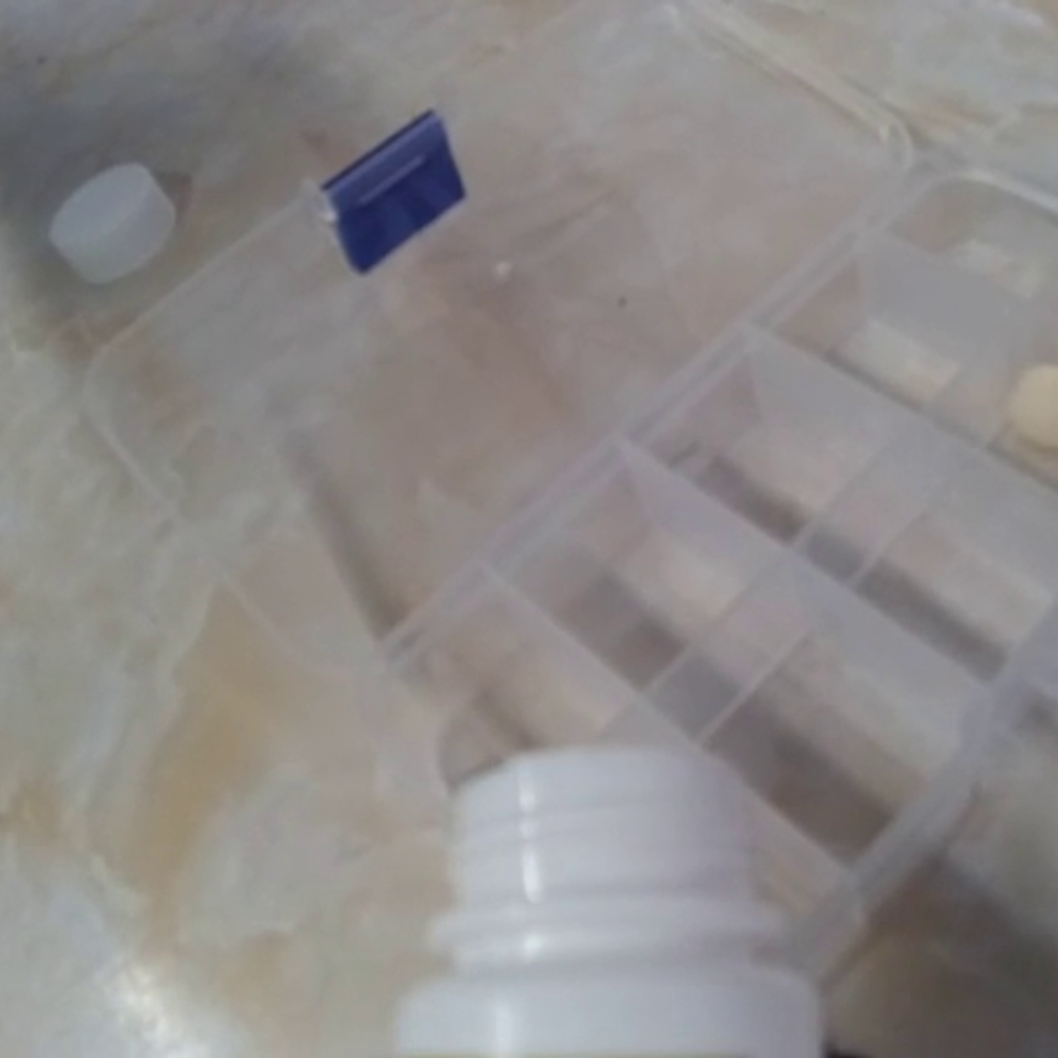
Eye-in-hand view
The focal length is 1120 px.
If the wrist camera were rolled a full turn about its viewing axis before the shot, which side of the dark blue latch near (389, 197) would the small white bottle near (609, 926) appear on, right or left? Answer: right
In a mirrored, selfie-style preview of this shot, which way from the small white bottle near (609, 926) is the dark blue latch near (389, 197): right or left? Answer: right
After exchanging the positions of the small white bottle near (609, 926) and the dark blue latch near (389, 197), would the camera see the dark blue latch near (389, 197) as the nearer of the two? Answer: yes
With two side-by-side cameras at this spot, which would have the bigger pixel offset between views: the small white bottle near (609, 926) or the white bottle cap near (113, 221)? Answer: the small white bottle
